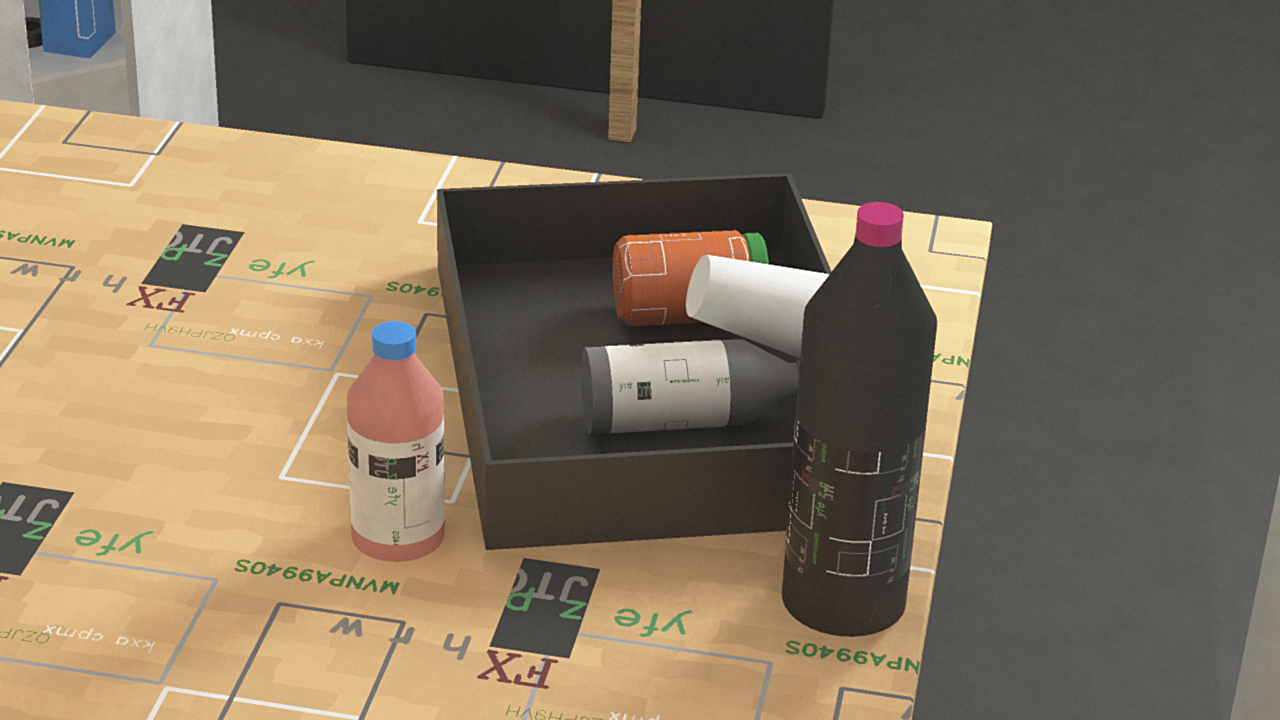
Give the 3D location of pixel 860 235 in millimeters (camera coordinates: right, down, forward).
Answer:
(141, -80, 1671)

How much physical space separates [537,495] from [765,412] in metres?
0.229

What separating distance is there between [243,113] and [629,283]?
1884 millimetres

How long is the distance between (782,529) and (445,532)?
9.66 inches

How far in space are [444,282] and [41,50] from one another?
1.545 metres

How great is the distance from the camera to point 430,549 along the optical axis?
6.121 feet

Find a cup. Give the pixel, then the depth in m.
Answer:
[753, 300], 1.980 m

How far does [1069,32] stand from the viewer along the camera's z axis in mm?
4179

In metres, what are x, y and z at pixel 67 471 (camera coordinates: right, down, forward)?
(-0.425, 0.083, 1.937)

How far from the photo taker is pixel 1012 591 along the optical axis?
9.648 ft

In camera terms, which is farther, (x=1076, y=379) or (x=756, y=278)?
(x=1076, y=379)

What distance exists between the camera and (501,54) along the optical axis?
12.924ft

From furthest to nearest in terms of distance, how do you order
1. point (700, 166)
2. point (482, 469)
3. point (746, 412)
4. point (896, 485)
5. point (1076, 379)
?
point (700, 166)
point (1076, 379)
point (746, 412)
point (482, 469)
point (896, 485)

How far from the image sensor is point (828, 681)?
69.37 inches

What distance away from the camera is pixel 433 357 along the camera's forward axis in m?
2.085

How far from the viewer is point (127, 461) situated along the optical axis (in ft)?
6.399

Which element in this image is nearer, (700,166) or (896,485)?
(896,485)

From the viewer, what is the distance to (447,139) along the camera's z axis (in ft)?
12.479
